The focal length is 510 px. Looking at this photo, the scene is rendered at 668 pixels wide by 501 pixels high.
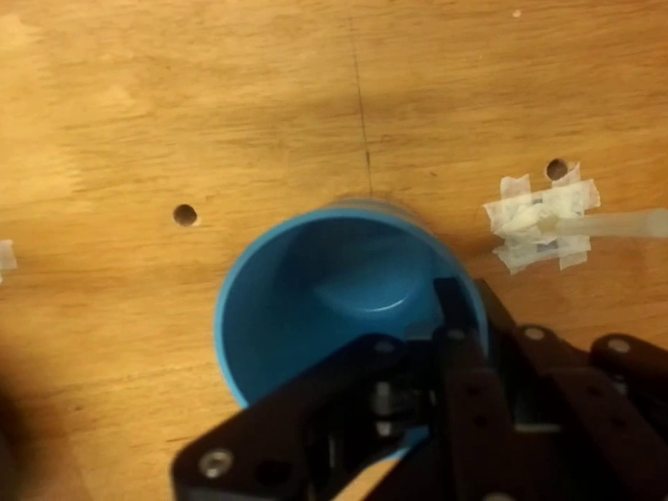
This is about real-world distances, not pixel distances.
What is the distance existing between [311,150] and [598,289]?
0.472 ft

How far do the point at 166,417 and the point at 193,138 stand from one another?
132mm

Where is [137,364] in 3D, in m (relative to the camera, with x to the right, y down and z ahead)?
(-0.090, 0.053, 0.242)

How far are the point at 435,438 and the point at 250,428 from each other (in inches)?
1.34

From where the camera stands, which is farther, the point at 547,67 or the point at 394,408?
the point at 547,67

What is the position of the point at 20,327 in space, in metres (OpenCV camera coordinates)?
(-0.139, 0.034, 0.238)

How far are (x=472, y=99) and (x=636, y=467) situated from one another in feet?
0.534

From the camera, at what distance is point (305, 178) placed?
0.216 meters

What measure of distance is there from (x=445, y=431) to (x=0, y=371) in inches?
9.21

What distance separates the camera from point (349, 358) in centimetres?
11.6

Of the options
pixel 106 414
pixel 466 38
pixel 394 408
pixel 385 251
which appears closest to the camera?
pixel 394 408

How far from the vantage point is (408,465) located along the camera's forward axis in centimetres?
8.7

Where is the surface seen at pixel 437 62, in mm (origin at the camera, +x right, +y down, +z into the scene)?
(41, -75, 202)

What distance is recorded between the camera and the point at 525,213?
0.217 metres

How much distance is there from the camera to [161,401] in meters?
0.247

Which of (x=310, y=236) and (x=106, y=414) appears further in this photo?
(x=106, y=414)

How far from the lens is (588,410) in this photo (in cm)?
8.9

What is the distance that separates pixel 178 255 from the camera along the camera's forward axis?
227 mm

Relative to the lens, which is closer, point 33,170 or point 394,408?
point 394,408

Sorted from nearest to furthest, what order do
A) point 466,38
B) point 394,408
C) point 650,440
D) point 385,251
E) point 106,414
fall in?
point 650,440 < point 394,408 < point 466,38 < point 385,251 < point 106,414

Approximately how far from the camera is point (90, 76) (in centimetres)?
20.7

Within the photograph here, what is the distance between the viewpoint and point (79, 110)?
0.211m

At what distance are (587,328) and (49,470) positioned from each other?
0.268 m
